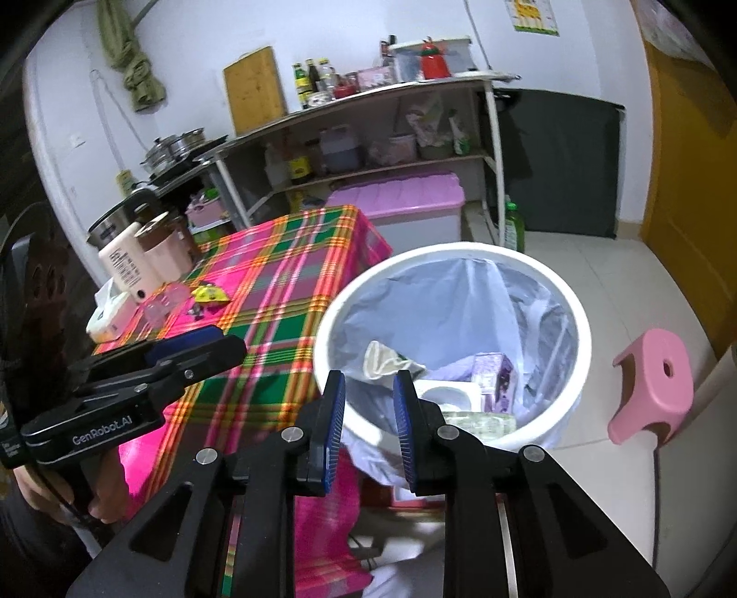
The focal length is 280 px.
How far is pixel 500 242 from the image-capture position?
93.8 centimetres

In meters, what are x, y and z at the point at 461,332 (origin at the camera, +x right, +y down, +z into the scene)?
(0.117, 0.028, 0.335)

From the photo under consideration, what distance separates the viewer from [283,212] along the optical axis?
1352mm

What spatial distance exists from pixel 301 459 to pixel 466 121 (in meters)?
1.293

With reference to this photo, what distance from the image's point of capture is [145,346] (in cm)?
14.8

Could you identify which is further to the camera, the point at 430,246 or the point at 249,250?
the point at 249,250

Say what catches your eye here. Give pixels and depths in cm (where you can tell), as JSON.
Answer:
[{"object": "labelled wrapper", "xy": [479, 421], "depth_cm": 20.0}, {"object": "plaid-covered table", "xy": [286, 295], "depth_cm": 33.3}, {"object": "yellow wrapper", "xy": [210, 295], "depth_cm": 34.5}, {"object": "white tub", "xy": [449, 396], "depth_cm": 23.3}, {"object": "white trash bin", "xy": [461, 251], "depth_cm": 30.3}, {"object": "pink stool", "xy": [654, 382]}]

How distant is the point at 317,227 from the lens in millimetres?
460

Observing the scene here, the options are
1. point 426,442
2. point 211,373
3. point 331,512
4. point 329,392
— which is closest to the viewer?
point 426,442

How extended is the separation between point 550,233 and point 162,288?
1.462 m

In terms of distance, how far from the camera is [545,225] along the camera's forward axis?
108.0 centimetres

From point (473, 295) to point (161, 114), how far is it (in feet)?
6.449

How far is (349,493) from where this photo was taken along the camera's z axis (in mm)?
227

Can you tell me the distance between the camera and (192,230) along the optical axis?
3.618 ft

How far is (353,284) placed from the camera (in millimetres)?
300

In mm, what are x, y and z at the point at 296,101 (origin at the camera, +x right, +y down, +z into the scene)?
(-326, -974, 1038)

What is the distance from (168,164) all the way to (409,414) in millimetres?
1487

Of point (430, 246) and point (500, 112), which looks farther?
point (500, 112)
